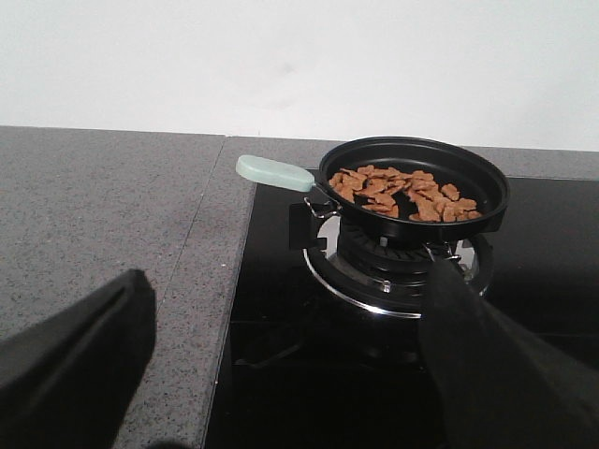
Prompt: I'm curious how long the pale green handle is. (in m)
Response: 0.063

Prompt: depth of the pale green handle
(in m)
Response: 0.348

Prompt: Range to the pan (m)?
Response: 0.439

